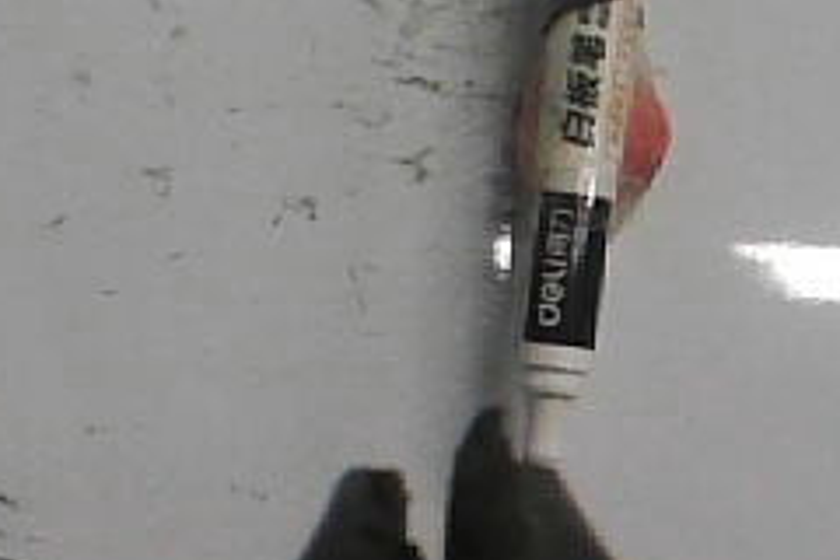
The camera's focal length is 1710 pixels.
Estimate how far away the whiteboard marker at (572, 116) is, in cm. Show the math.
Actual size ≈ 1.8 cm
Opposite edges: (532, 112), (629, 122)
Size in the image = √((629 - 532)² + (122 - 112)²) = 98 px
Distance from the camera = focal length · actual size / size in the image = 1710 · 1.8 / 98 = 31.4 cm
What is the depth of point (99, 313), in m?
0.333
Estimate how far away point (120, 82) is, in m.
0.338
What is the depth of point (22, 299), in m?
0.333
